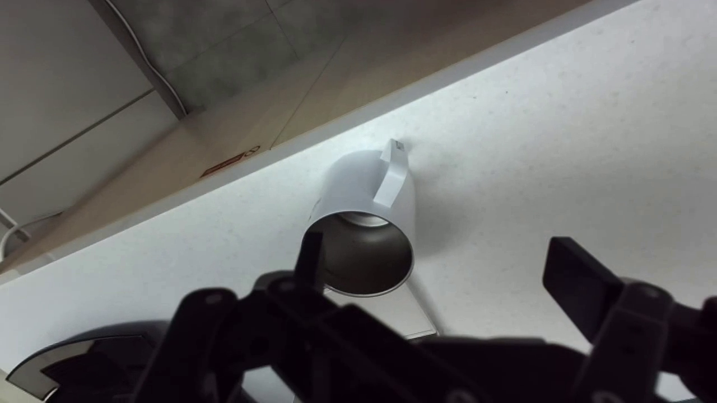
the depth at the point at (182, 373)? Round it.
0.08m.
Has the spot at (392, 311) got more than 0.9m of space between it and the camera?
No
So how far away from us is the point at (525, 280) in this picture? Round it.
Roughly 0.42m from the viewpoint.
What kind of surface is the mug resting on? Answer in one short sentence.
It is on a pale, lightly speckled countertop or tabletop.
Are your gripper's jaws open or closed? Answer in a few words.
Open, spread apart.
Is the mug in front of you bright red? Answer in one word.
White.
I want to know how far the point at (491, 223) is from the camera. Round it.
It's about 0.39m away.
